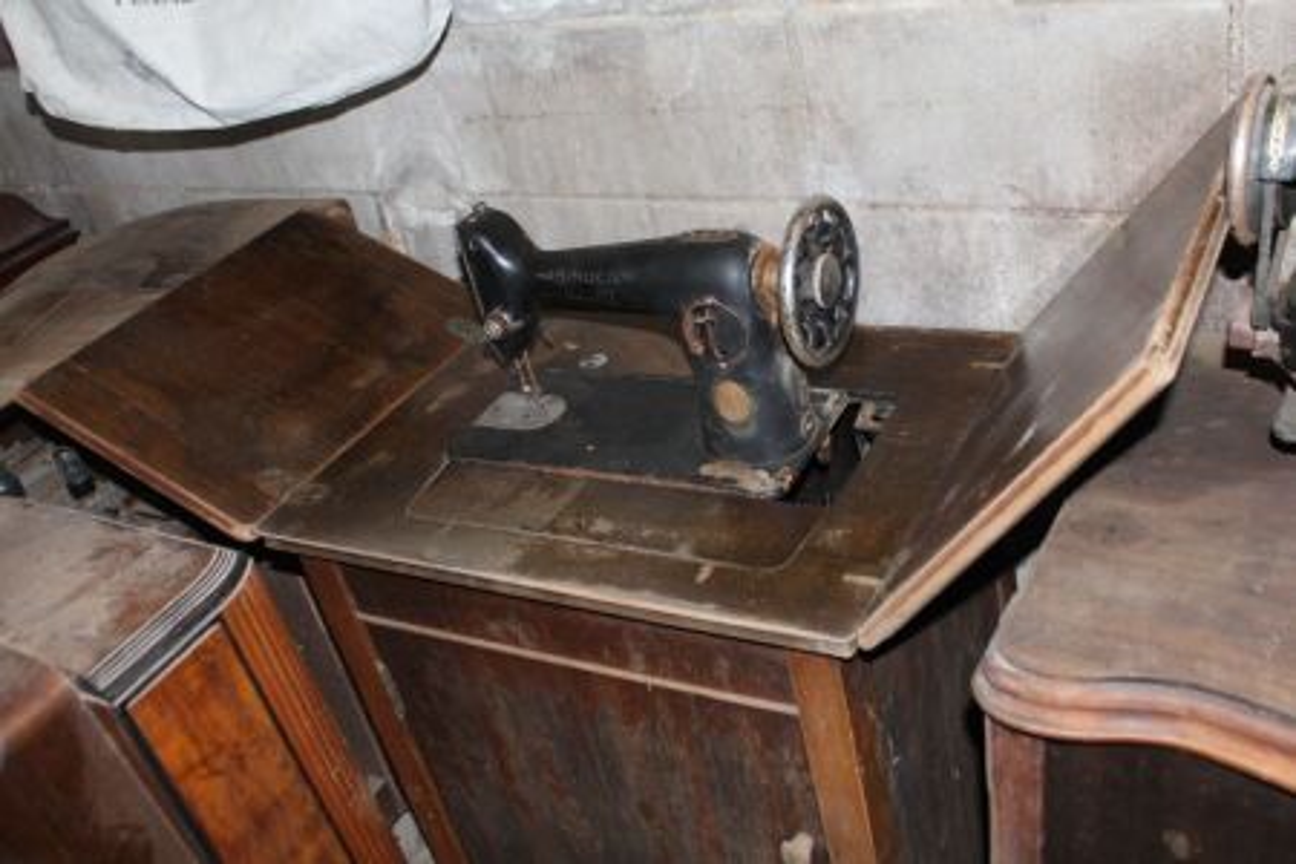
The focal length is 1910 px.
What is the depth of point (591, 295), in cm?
187.7
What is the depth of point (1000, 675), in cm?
150.9
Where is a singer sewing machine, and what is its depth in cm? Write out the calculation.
Position in the image: (715, 329)
Opposite edges: (493, 352), (845, 349)
Size in the image = sqrt((845 - 493)^2 + (352 - 349)^2) = 352 px
Actual size ≈ 33.6 cm
Depth = focal length * actual size / size in the image = 1910 * 33.6 / 352 = 182.3 cm
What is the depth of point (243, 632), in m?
1.632
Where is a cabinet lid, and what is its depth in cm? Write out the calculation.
Position in the image: (254, 367)
Opposite edges: (82, 442), (456, 286)
Size in the image = sqrt((456 - 82)^2 + (442 - 286)^2) = 405 px
Actual size ≈ 44.5 cm
Depth = focal length * actual size / size in the image = 1910 * 44.5 / 405 = 209.9 cm
